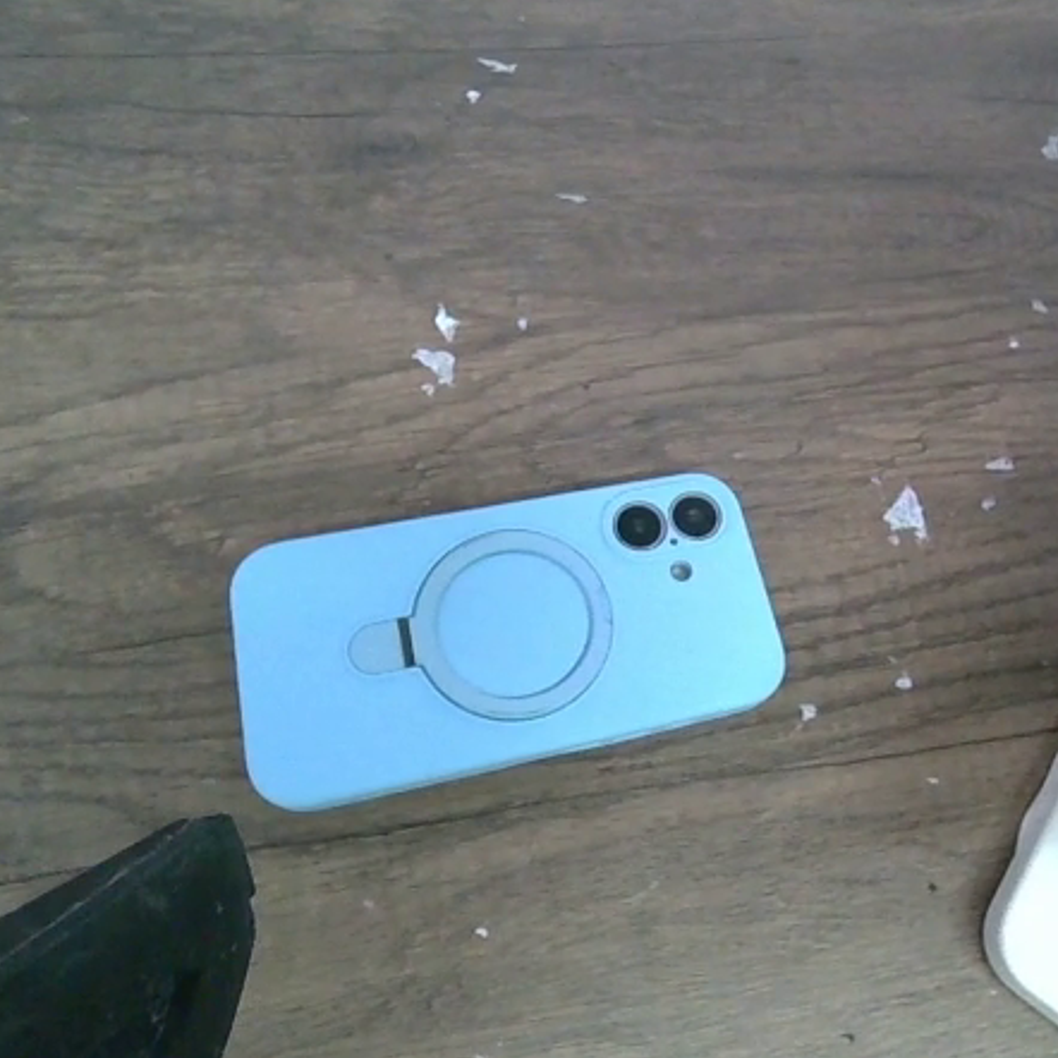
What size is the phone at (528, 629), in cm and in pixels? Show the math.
True size ≈ 15.1 cm
Edge pixels: (238, 688), (764, 582)
Apparent size = sqrt((764 - 238)^2 + (688 - 582)^2) = 537 px
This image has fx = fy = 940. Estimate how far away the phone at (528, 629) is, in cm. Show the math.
Distance = focal length * true size / apparent size = 940 * 15.1 / 537 = 26.4 cm
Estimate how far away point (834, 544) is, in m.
0.31
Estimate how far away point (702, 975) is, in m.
0.25
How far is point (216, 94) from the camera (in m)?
0.34
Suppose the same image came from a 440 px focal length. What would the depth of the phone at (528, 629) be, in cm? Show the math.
Distance = focal length * true size / apparent size = 440 * 15.1 / 537 = 12.4 cm
